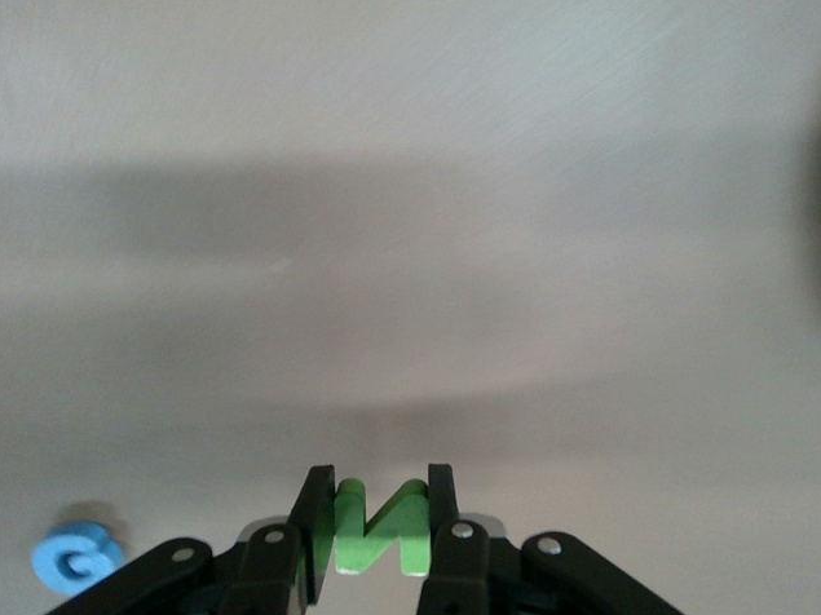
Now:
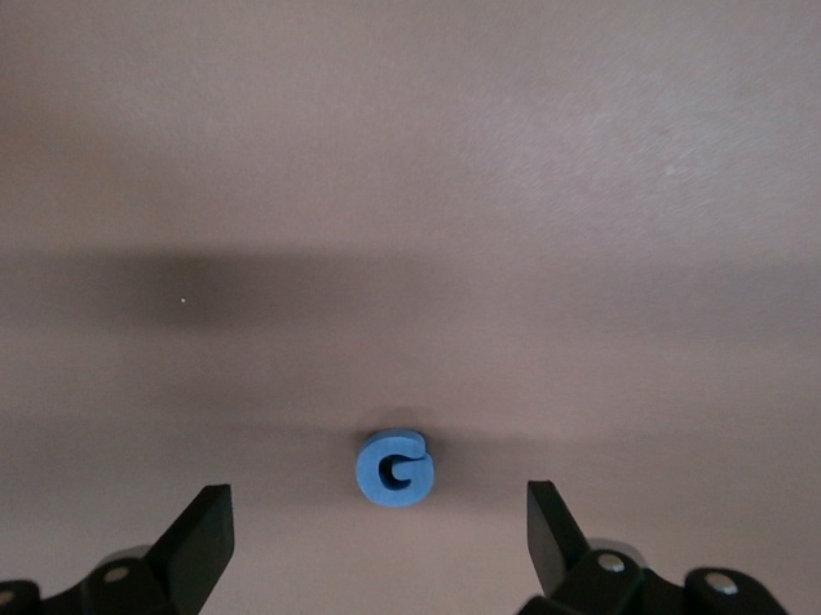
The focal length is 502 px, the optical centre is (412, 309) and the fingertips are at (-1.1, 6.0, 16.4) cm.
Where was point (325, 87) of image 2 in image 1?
out of view
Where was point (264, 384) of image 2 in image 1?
out of view
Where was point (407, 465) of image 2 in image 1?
[85, 559]
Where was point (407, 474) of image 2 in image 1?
[86, 566]
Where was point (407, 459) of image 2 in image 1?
[86, 551]
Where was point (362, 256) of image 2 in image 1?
out of view
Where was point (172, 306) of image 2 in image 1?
out of view
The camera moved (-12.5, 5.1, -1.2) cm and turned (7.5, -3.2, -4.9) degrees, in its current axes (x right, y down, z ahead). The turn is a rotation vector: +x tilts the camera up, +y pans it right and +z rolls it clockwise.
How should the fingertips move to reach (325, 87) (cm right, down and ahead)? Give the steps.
In image 1: out of view, so can't triangulate
Depth by eye: about 18.4 cm
Right of the camera = (x - centre x) * depth / focal length = (325 - 412) * 18.4 / 502 = -3.2 cm
Down from the camera = (y - centre y) * depth / focal length = (87 - 309) * 18.4 / 502 = -8.1 cm
Offset = (right, down, depth) - fingertips = (-3.2, -8.1, 18.4) - (-1.1, 6.0, 16.4) = (-2.1, -14.1, 2.0) cm
Would the fingertips close on that exact spot? no
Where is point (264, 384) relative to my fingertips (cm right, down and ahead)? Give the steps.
In image 1: out of view, so can't triangulate
Depth by eye: about 20.7 cm
Right of the camera = (x - centre x) * depth / focal length = (264 - 412) * 20.7 / 502 = -6.1 cm
Down from the camera = (y - centre y) * depth / focal length = (384 - 309) * 20.7 / 502 = 3.1 cm
Offset = (right, down, depth) - fingertips = (-6.1, 3.1, 20.7) - (-1.1, 6.0, 16.4) = (-5.0, -2.9, 4.3) cm
Would the fingertips close on that exact spot? no
